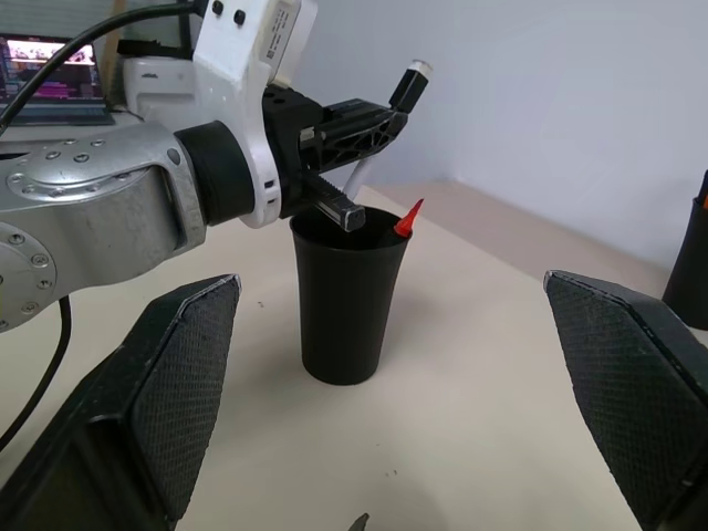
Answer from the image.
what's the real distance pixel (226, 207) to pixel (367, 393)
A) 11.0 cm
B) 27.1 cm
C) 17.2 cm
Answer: C
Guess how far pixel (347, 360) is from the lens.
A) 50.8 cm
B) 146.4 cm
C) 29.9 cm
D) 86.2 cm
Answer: C
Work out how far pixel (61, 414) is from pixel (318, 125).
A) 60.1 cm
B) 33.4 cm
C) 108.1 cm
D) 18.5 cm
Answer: D
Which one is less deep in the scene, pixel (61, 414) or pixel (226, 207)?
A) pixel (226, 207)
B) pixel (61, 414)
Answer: B
